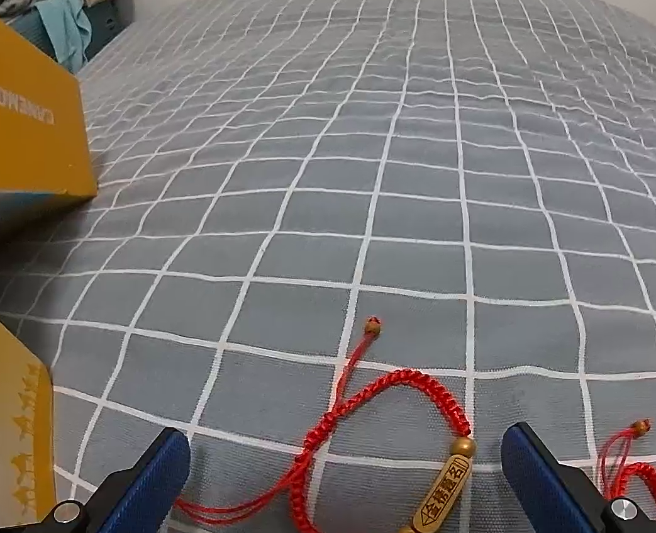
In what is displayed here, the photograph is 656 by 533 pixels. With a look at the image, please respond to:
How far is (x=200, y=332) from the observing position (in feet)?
0.524

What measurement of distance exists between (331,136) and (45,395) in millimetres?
246

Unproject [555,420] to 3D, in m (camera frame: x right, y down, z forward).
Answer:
(0.082, 0.053, 0.114)

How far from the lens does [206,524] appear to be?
0.103 metres

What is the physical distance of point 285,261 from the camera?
0.185m

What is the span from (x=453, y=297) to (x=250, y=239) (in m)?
0.107

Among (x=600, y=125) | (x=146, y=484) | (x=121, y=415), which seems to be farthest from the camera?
(x=600, y=125)

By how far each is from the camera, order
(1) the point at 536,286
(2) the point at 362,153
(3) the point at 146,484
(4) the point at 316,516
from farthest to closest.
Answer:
(2) the point at 362,153 → (1) the point at 536,286 → (4) the point at 316,516 → (3) the point at 146,484

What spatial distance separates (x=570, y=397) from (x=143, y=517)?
14.6 centimetres

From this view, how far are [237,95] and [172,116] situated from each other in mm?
73

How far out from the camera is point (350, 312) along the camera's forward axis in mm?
159

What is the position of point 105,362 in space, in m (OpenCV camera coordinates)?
(-0.104, 0.040, 0.154)

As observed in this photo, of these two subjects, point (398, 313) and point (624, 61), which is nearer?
point (398, 313)

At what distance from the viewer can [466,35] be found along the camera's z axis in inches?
18.64

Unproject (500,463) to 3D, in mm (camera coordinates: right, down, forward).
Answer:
(58, 64, 107)

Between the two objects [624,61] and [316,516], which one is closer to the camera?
[316,516]

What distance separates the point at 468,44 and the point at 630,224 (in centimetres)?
38.1

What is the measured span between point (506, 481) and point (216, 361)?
118 millimetres

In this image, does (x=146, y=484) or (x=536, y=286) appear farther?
(x=536, y=286)

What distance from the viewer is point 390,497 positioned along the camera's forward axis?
105 millimetres

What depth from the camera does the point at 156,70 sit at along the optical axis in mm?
551

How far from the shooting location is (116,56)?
69.2 cm

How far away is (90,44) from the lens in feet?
2.421
